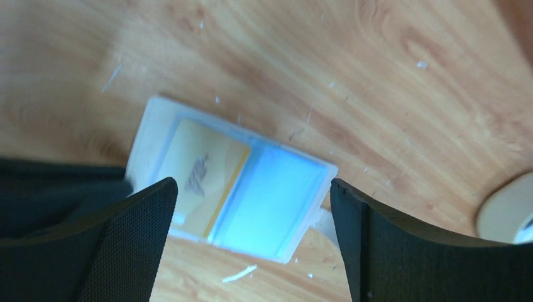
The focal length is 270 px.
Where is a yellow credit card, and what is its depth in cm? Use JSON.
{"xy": [206, 156], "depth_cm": 20.7}
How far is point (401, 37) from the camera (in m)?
0.210
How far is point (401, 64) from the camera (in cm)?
21.8
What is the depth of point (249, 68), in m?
0.193
